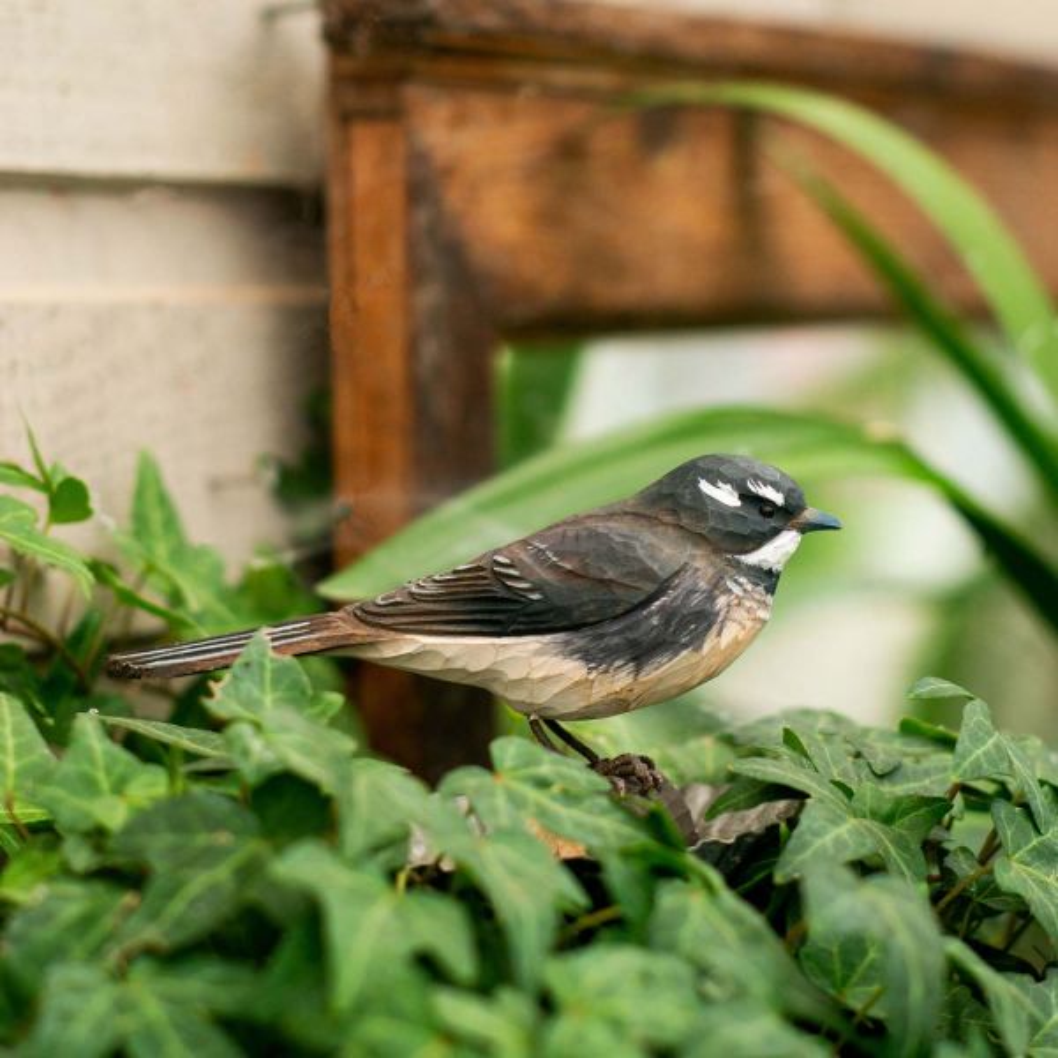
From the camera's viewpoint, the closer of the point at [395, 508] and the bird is the bird.
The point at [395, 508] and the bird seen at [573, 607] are 20.5 centimeters apart.
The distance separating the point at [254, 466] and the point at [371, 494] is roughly 3.5 centimeters.
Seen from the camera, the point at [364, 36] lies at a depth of 63.8 centimeters.
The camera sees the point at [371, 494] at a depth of 66.2 centimeters.
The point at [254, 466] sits 66.2 centimeters from the camera.
